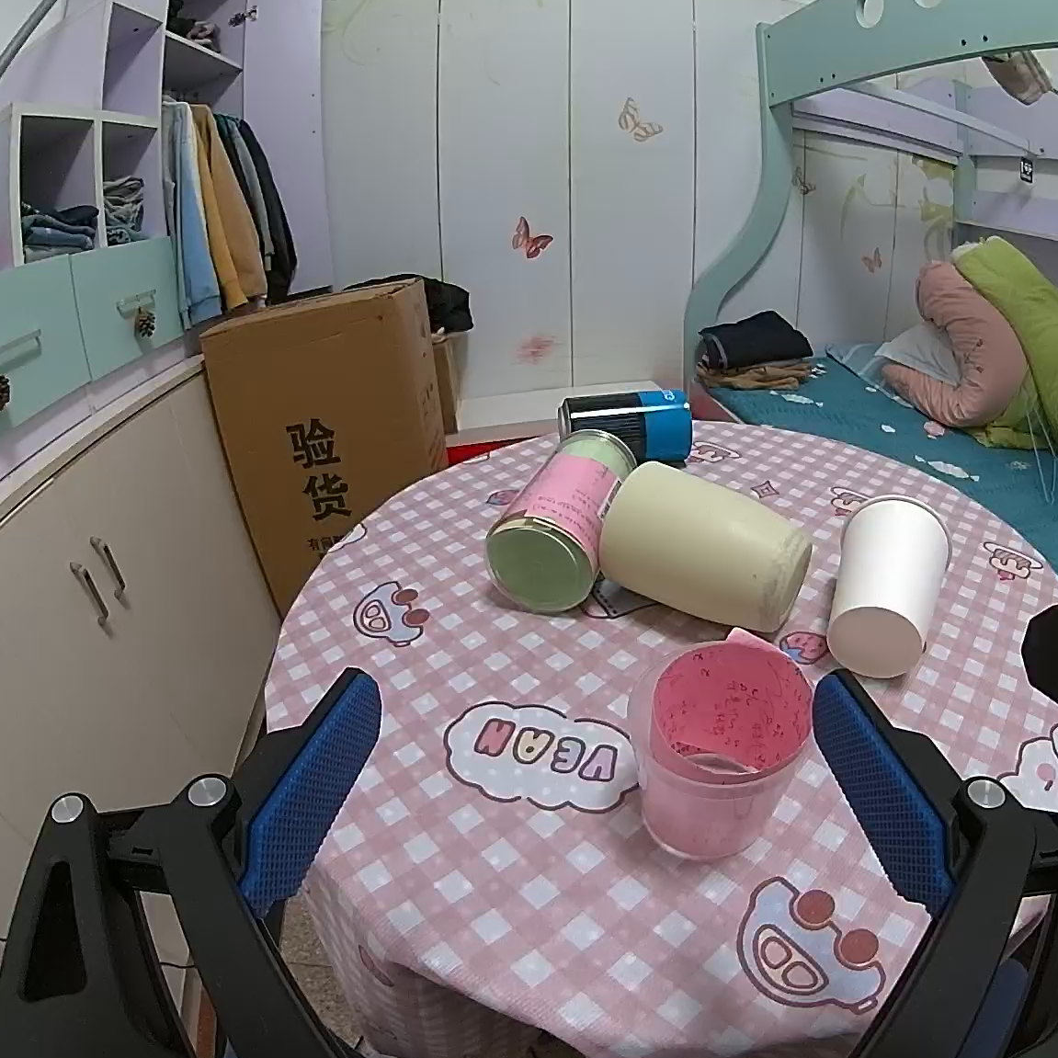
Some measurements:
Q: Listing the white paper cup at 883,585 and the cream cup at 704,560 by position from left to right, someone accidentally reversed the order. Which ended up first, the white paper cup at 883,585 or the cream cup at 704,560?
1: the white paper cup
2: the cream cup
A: 1
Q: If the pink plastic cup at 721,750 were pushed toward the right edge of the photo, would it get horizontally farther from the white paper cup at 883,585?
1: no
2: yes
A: 1
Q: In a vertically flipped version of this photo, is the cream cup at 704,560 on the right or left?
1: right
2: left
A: 1
